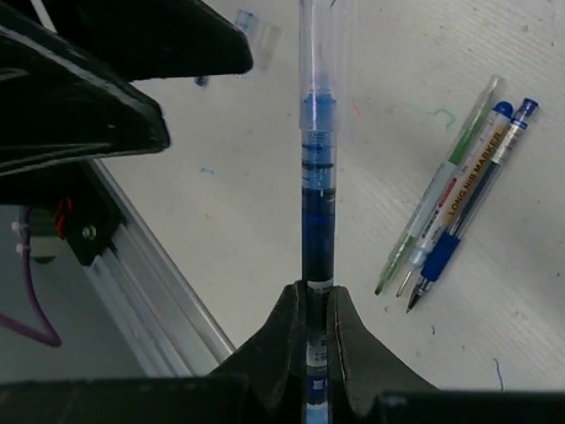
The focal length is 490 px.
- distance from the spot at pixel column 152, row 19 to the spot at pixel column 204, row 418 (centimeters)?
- roughly 15.0 cm
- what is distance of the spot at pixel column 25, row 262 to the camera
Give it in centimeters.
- 53.3 cm from the camera.
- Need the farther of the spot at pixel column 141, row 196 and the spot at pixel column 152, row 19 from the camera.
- The spot at pixel column 141, row 196 is the farther one.
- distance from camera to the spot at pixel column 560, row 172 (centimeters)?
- I'd say 23.7 cm.
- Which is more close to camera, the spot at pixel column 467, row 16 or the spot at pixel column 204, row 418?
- Closer: the spot at pixel column 204, row 418
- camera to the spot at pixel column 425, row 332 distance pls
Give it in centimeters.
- I'd estimate 28.0 cm.
